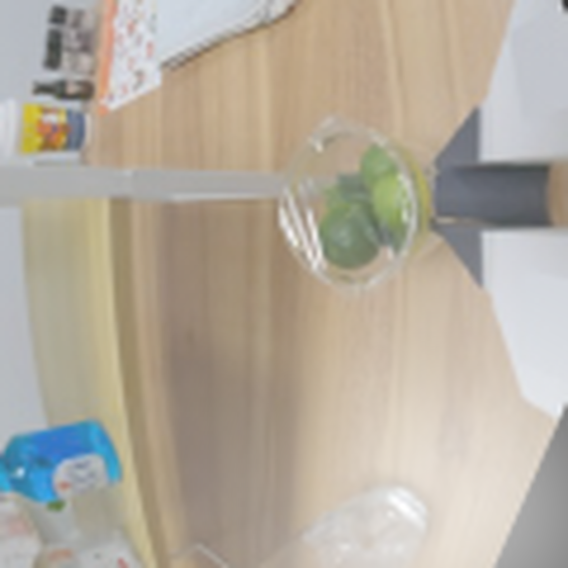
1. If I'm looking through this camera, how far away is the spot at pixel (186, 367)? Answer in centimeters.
43.0 cm
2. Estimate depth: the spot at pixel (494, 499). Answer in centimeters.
21.3 cm
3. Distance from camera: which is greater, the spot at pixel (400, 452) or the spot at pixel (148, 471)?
the spot at pixel (400, 452)
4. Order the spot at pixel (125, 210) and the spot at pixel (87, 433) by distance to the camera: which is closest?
the spot at pixel (125, 210)
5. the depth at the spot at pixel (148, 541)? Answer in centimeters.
18.9 cm
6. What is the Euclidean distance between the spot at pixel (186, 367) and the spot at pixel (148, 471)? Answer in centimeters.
24.8 cm
